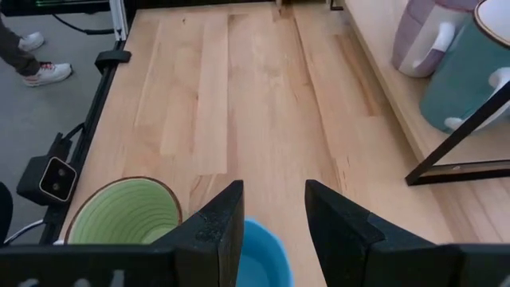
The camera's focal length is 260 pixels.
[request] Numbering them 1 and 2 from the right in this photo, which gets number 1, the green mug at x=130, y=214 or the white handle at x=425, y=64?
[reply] The white handle
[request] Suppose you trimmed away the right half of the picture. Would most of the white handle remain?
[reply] No
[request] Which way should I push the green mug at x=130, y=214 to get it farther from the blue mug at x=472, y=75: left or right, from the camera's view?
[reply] Left
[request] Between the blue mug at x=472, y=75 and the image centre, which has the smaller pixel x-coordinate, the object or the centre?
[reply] The centre
